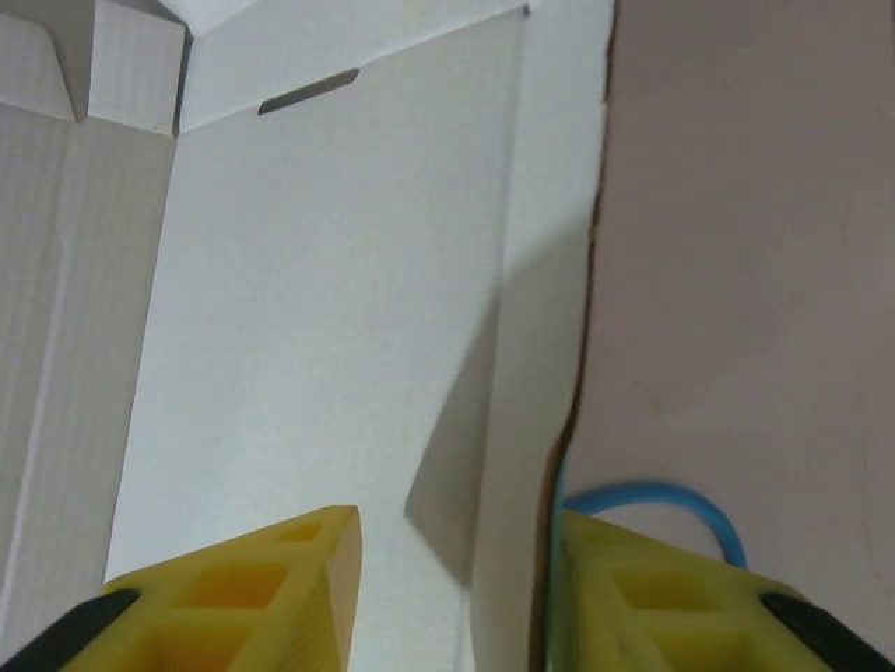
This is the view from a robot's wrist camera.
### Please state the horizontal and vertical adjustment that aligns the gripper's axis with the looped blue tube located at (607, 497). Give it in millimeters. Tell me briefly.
Move 70 millimeters right and 101 millimeters down.

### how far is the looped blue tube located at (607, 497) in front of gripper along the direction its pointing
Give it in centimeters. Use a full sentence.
The remaining forward travel before the fingers are even with the looped blue tube located at (607, 497) is 11.6 centimeters.

